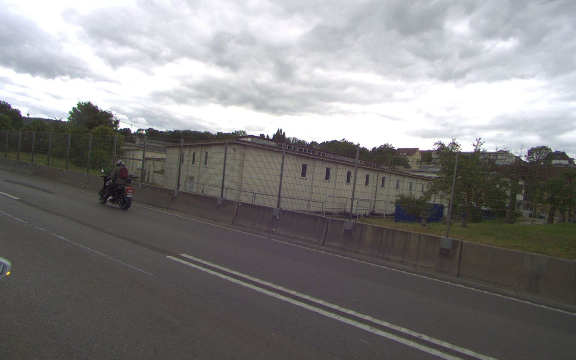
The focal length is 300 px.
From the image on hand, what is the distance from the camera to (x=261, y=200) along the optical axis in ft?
93.7

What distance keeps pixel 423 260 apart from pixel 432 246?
411 mm

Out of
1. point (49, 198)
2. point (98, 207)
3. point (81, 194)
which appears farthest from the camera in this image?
point (81, 194)

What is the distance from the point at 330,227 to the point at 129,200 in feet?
23.3

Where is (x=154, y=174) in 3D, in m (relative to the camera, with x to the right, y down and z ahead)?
(-22.02, -2.16, 48.51)

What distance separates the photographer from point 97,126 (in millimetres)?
32607

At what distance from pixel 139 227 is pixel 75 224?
139 cm

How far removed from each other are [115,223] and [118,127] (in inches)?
1332

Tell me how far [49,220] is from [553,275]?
455 inches

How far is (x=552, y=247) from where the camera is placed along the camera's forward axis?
11.3m

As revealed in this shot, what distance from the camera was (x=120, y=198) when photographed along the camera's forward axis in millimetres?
10382

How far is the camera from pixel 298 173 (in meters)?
31.3

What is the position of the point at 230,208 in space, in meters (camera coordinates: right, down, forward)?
(-2.17, 0.73, 10.84)

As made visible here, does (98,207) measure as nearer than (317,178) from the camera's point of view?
Yes

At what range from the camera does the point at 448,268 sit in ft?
23.5

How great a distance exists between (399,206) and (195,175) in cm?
2288

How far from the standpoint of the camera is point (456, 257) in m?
7.22

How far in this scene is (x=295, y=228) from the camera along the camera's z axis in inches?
371

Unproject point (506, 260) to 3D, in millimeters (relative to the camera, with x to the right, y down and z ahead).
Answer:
(4934, 1595, 6730)

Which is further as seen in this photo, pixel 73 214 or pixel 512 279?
pixel 73 214

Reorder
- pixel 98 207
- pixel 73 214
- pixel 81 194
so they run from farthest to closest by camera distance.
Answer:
pixel 81 194 → pixel 98 207 → pixel 73 214

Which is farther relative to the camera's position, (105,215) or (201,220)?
(201,220)

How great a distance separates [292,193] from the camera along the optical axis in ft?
101
